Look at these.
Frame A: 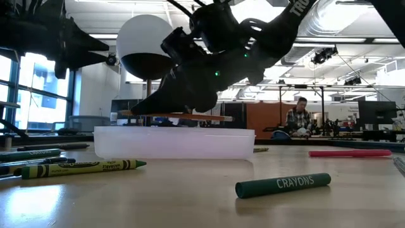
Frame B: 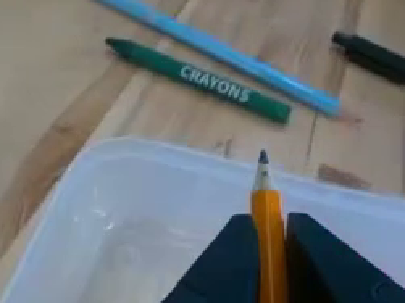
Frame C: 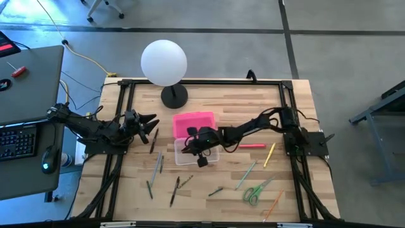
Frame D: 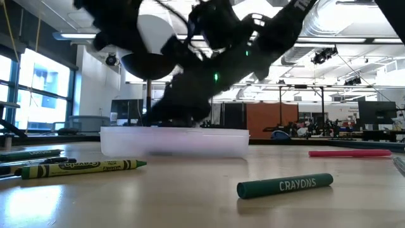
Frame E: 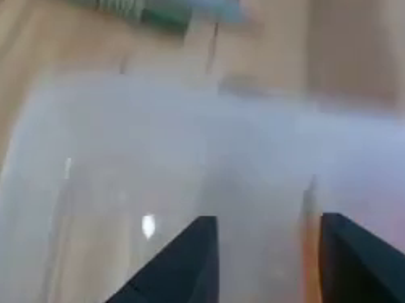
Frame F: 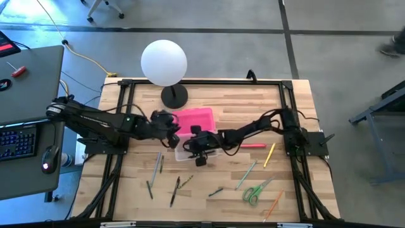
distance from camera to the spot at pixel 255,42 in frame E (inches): 8.5
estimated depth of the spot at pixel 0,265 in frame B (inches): 6.4
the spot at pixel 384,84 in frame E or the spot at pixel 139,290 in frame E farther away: spot at pixel 384,84 in frame E
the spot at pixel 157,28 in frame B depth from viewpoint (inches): 9.9
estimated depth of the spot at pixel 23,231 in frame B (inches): 6.7
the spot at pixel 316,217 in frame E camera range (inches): 6.6
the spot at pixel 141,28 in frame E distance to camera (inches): 8.0
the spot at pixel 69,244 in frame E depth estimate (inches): 5.8
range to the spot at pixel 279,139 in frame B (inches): 8.5
